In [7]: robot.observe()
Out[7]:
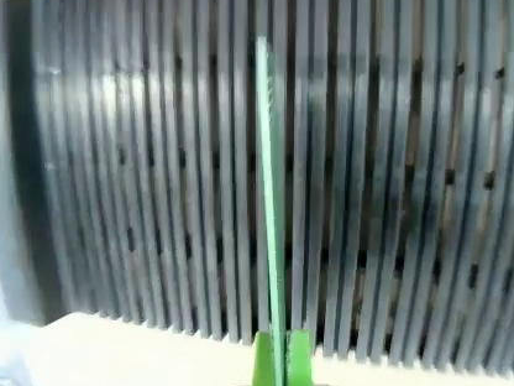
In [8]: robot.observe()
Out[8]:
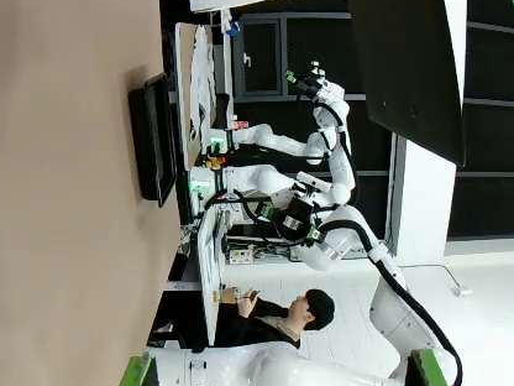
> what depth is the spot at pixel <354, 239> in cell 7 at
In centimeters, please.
18
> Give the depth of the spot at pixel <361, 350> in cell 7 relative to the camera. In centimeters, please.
19
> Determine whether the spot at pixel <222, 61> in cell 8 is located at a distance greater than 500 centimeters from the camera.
No
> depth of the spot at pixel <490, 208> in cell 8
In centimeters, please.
516
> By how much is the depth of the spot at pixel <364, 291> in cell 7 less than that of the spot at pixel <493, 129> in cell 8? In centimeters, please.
460
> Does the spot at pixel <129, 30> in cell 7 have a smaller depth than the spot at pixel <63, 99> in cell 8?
Yes
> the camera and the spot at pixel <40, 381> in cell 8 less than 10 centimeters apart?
No
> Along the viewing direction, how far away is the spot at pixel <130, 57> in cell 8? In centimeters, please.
60
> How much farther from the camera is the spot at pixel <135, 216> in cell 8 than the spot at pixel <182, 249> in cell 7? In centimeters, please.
42
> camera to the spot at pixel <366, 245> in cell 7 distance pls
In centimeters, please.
18
